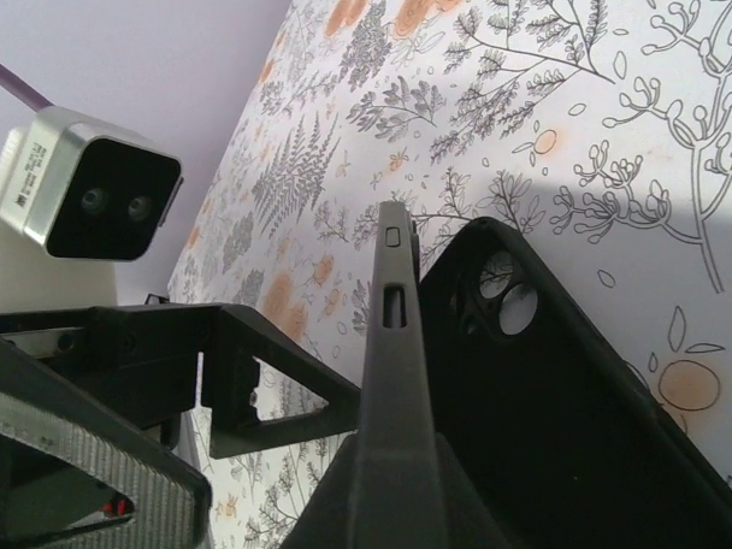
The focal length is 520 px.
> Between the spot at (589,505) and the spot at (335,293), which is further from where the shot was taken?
The spot at (335,293) is the farther one.
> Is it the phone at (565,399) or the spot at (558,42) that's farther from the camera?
I think the spot at (558,42).
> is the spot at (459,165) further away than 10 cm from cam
Yes.
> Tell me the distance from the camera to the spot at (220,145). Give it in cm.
Maybe 66.3 cm.
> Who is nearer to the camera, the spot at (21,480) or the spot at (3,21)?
The spot at (21,480), I think.
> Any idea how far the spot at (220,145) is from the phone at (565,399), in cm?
My estimate is 61.7 cm.
